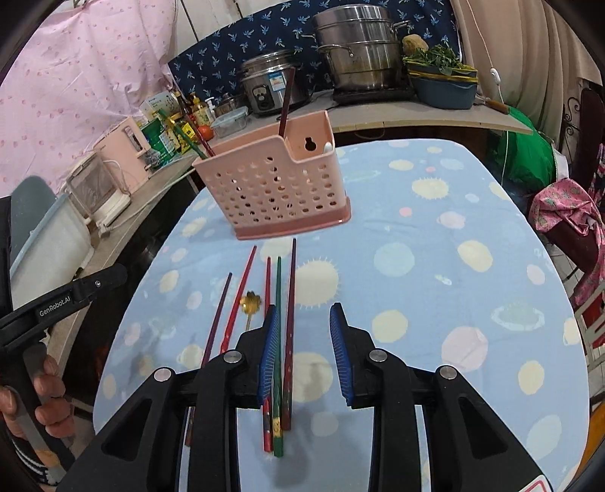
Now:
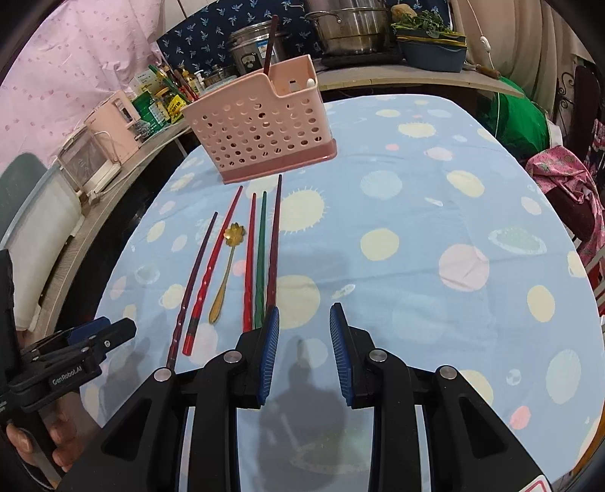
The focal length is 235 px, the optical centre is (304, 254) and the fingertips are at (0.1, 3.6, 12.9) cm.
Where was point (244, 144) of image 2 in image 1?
[258, 205]
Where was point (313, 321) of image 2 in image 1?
[325, 396]
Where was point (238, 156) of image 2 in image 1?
[252, 216]
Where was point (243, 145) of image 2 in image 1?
[258, 206]
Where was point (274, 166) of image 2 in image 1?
[288, 228]
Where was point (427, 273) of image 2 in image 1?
[431, 355]
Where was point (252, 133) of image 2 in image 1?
[267, 195]
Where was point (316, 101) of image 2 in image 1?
[333, 166]
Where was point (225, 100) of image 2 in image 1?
[239, 161]
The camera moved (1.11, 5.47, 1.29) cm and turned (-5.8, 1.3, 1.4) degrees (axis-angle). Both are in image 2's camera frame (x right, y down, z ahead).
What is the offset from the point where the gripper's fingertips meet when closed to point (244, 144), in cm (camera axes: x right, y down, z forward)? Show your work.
In image 1: (258, 205)
Lens distortion: too large to triangulate
Depth by eye ≈ 28.9 cm
Right of the camera ≈ -8.2 cm
Down from the camera ≈ -15.0 cm
From the fingertips = (right, down, depth) − fingertips = (-8.2, -15.0, 28.9) − (0.1, 3.6, 12.9) = (-8.3, -18.6, 16.0) cm
If I closed now, would that point be between the fingertips? no
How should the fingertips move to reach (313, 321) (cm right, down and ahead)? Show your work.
In image 1: (325, 396)
Lens distortion: too large to triangulate
Depth by eye ≈ 17.9 cm
Right of the camera = (x − centre x) × depth ÷ focal length = (313 − 304) × 17.9 ÷ 235 = 0.7 cm
Down from the camera = (y − centre y) × depth ÷ focal length = (321 − 254) × 17.9 ÷ 235 = 5.1 cm
From the fingertips = (right, down, depth) − fingertips = (0.7, 5.1, 17.9) − (0.1, 3.6, 12.9) = (0.6, 1.5, 5.0) cm
If I closed now, would that point be between the fingertips? no
